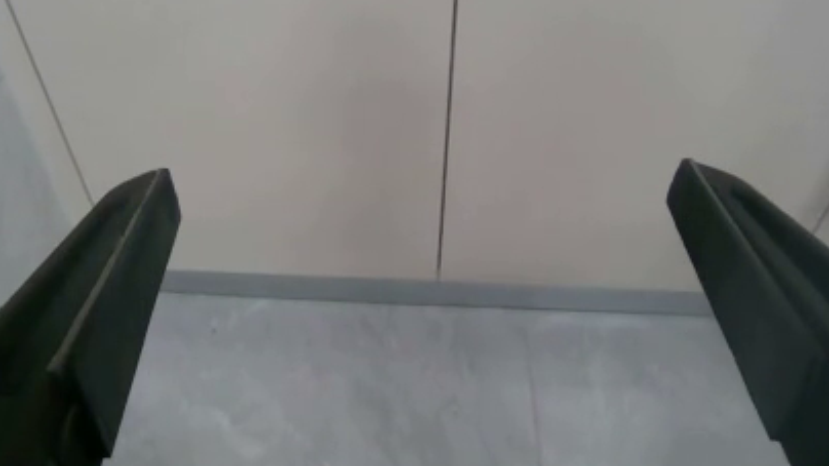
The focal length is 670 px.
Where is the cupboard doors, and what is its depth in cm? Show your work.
Position in the image: (440, 66)
Edge pixels: (35, 59), (448, 59)
Apparent size = 448 - 35 = 413 px
Actual size ≈ 37.7 cm
Distance from the camera = focal length * actual size / apparent size = 670 * 37.7 / 413 = 61.2 cm
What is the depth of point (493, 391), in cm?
82.7
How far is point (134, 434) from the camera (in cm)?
79.8
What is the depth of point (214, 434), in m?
0.80
